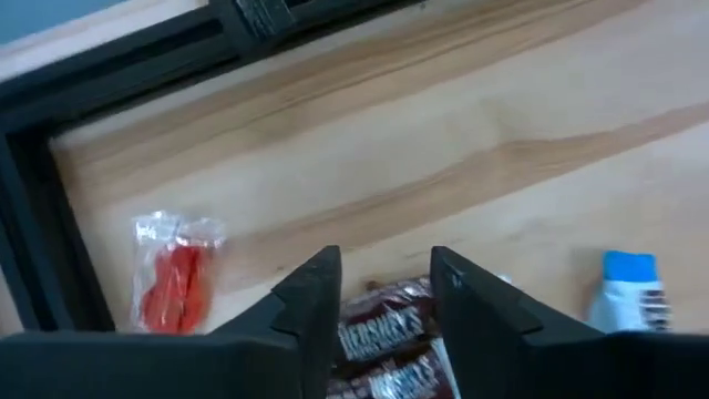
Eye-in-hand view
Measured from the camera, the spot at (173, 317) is 0.159m away.
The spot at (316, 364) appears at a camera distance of 0.071m.
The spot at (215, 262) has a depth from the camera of 0.165m.
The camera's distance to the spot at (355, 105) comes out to 0.165m.
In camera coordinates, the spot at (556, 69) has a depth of 0.166m.
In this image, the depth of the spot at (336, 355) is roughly 0.154m.
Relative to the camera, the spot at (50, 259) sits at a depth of 0.147m.
